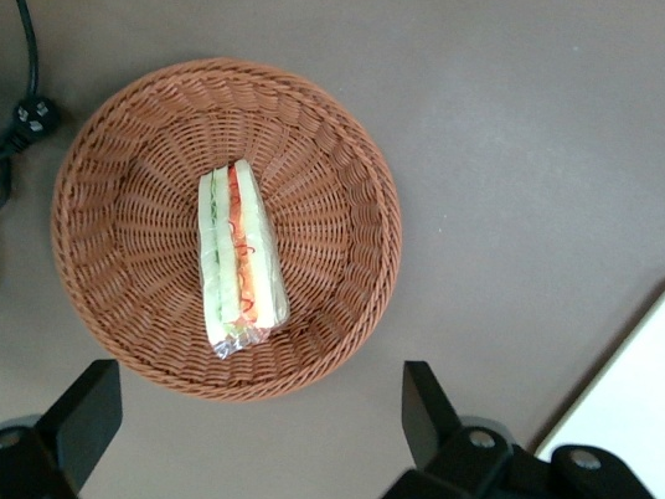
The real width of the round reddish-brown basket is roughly 289 millimetres.
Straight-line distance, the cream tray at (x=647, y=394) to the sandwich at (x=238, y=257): 438 millimetres.
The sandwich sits 359 millimetres from the camera.
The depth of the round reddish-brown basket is 422 millimetres.
